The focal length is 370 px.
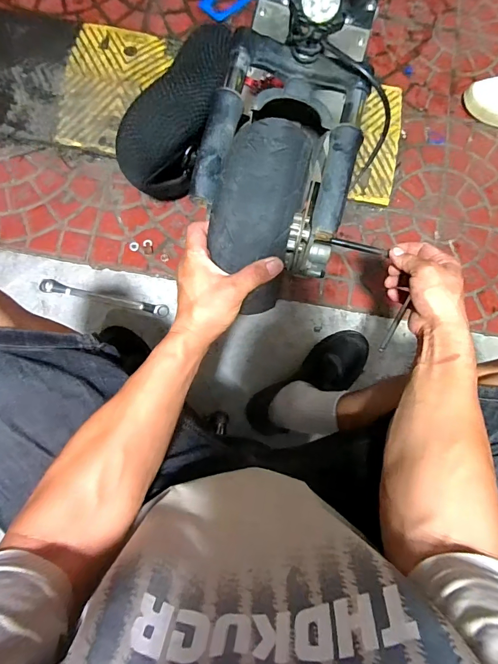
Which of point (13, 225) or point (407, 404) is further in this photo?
point (13, 225)

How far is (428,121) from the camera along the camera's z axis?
87.6 centimetres

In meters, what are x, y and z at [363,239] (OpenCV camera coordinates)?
(0.257, -0.208, 0.831)

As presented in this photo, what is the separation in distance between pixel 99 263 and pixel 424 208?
723 millimetres

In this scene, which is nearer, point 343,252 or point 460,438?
point 460,438

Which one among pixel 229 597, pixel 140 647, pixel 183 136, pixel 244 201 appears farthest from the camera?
pixel 183 136

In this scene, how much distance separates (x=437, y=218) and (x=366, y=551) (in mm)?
764

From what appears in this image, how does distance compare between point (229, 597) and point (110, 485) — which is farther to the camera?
point (110, 485)

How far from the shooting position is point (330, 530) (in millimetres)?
331

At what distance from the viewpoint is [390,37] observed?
90.0 cm

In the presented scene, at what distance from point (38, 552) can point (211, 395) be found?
0.495 meters

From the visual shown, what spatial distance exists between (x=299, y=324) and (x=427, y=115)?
0.596 m

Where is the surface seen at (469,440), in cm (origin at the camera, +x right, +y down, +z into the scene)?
(21.6, 10.6, 36.1)

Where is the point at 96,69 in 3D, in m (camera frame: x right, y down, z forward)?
(-0.329, -0.567, 0.798)

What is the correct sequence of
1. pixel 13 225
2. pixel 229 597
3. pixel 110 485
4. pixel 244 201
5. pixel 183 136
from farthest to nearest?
pixel 13 225 > pixel 183 136 > pixel 244 201 > pixel 110 485 > pixel 229 597

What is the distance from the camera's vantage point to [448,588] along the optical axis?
27.5cm

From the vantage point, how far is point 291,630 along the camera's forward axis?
10.60 inches

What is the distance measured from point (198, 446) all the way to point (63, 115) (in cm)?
76.4

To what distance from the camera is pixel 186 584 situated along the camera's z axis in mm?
294

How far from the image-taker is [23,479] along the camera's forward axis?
0.347 metres

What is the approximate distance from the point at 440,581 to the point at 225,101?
543 millimetres

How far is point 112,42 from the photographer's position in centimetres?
81.5

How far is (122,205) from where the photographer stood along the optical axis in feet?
2.610
